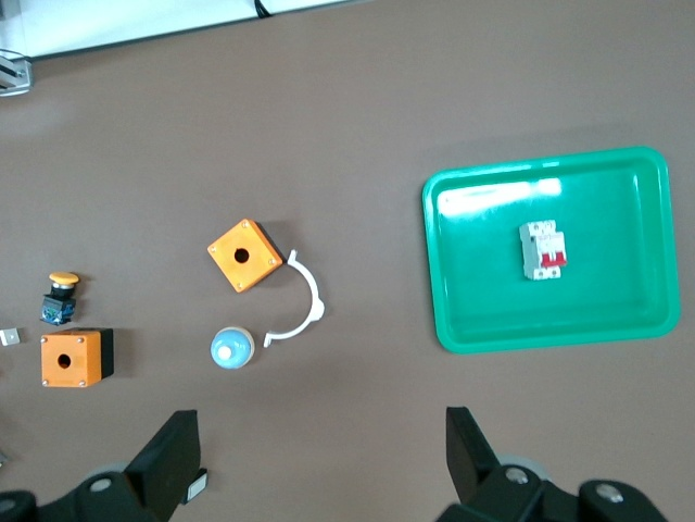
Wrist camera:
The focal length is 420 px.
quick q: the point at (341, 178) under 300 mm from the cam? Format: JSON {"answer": false}
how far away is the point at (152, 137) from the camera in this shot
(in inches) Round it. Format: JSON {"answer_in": 26}
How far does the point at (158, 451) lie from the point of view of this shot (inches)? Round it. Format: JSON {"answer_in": 5}
